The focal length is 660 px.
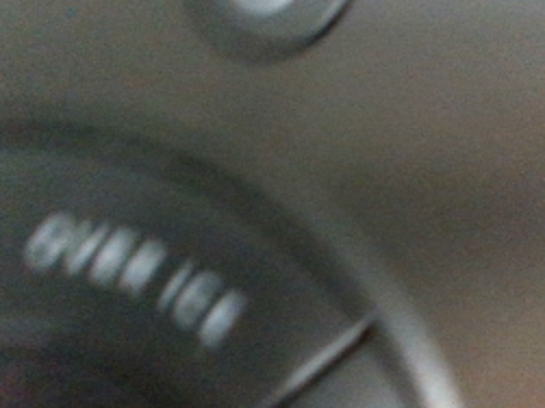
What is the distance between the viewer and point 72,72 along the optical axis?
4.9 centimetres

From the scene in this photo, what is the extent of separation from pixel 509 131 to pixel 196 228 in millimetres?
23

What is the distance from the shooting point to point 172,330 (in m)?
0.047

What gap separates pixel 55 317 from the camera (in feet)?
0.156

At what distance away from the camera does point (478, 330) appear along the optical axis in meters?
0.047

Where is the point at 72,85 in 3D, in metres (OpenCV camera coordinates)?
(-0.014, -0.009, 0.049)

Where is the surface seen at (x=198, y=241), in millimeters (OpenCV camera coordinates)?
(-5, 3, 47)

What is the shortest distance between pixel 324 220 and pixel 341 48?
0.041ft

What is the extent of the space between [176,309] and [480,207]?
2.3cm

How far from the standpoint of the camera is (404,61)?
0.048m

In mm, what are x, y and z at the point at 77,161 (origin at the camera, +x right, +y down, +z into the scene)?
(-14, -3, 48)

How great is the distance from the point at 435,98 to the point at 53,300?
3.1 centimetres

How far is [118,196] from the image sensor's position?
4.8 centimetres

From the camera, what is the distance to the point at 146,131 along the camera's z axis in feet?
0.158

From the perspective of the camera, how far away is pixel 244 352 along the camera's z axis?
0.047 meters

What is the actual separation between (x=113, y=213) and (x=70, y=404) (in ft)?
0.044

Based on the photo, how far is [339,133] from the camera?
48 mm
